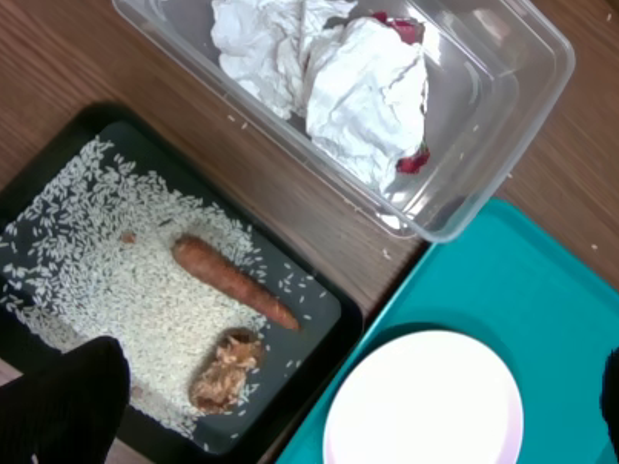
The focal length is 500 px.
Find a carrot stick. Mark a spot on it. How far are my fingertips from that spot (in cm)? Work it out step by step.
Where the fingertips would meet: at (363, 366), depth ≈ 9.5 cm
Carrot stick: at (200, 258), depth ≈ 38.4 cm
Forward = object depth - fingertip depth = 38.4 - 9.5 = 28.9 cm
Right of the fingertips ≈ -12.8 cm
Down from the fingertips ≈ 2.0 cm
Distance = √(forward² + right² + down²) = √(28.9² + (-12.8)² + 2.0²) = 31.7 cm
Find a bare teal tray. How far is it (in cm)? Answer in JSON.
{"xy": [499, 288], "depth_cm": 47.4}
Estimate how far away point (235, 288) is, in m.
0.395
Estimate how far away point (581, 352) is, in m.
0.498
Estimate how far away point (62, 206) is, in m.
0.380
